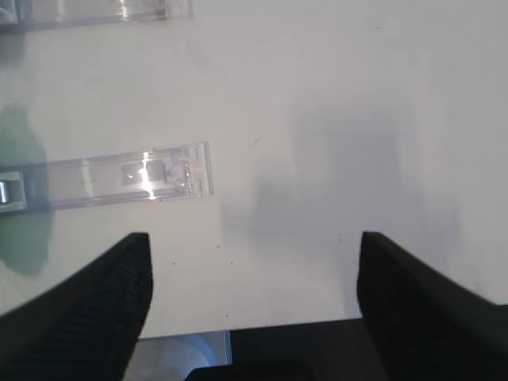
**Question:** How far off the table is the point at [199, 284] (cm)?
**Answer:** It's 0.0 cm up.

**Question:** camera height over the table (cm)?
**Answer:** It's 27.6 cm up.

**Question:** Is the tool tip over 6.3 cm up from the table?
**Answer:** Yep.

